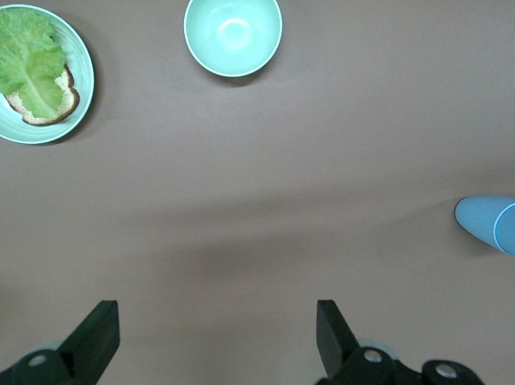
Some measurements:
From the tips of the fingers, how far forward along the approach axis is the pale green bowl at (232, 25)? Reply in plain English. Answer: Close to 36.1 cm.
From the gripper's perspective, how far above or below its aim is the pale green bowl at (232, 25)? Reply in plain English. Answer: The pale green bowl at (232, 25) is 26.4 cm up.
